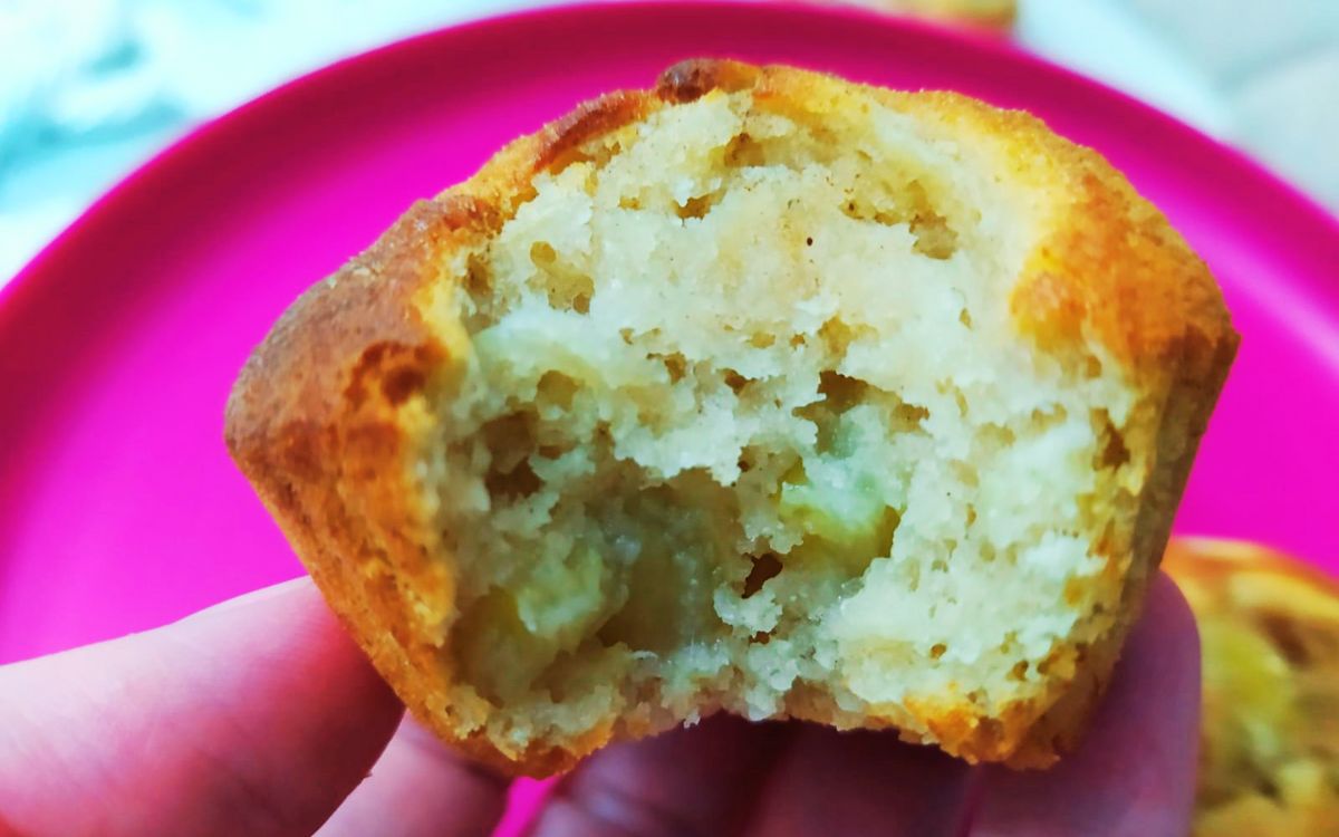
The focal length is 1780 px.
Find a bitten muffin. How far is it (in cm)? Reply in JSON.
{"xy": [749, 422], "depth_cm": 12.2}
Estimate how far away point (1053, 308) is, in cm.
11.3
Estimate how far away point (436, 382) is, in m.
0.113
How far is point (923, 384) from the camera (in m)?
0.119
